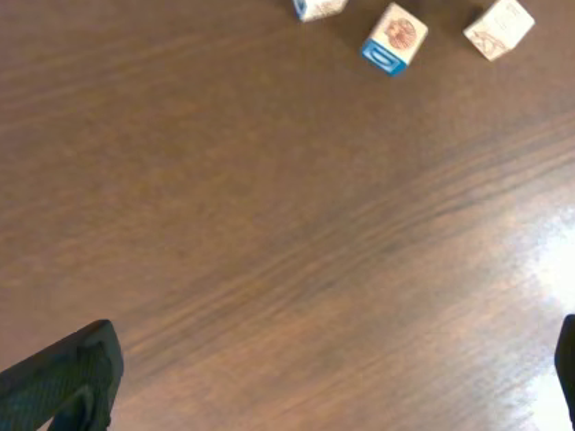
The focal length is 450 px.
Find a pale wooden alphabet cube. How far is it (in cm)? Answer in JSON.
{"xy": [497, 32], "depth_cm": 31.2}
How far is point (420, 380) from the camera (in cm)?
31.7
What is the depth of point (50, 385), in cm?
7.3
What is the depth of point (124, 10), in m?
0.286
